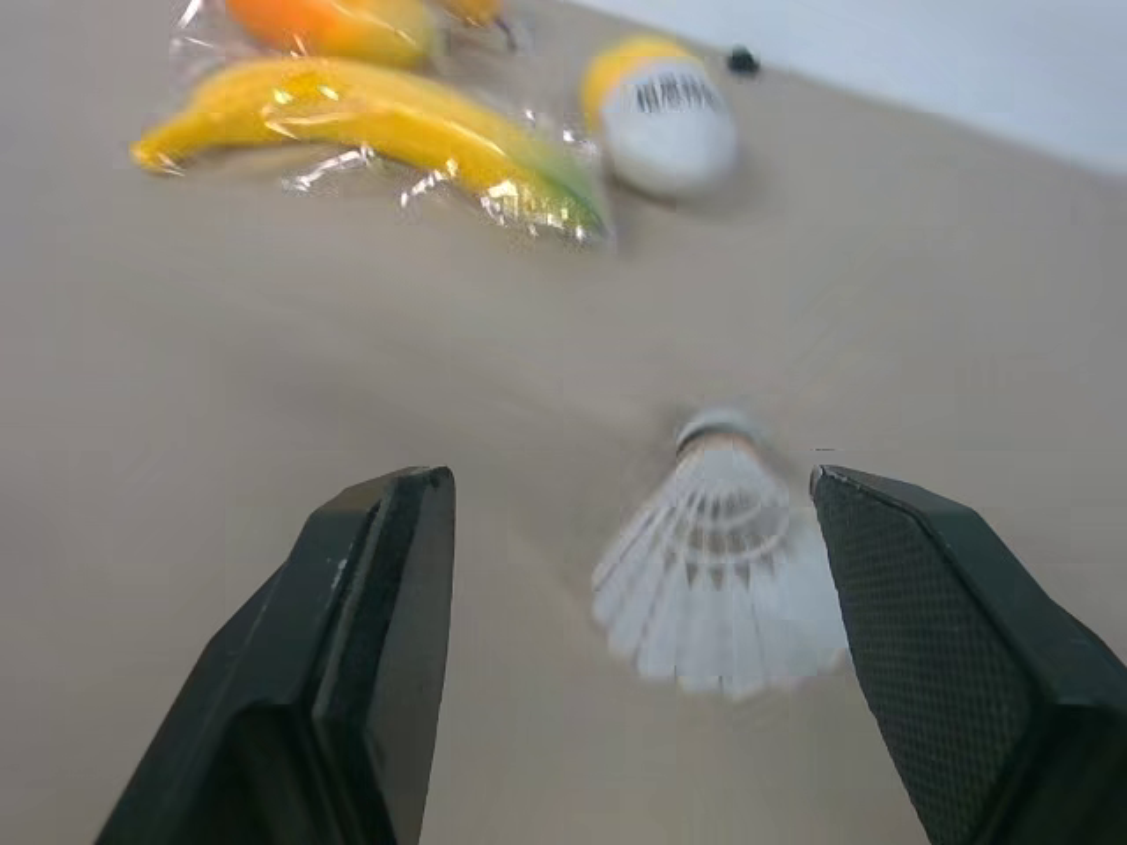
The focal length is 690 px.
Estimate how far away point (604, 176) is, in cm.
32.0
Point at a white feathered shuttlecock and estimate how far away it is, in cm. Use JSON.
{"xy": [714, 585], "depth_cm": 18.3}
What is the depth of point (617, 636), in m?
0.169
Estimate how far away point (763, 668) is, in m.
0.164
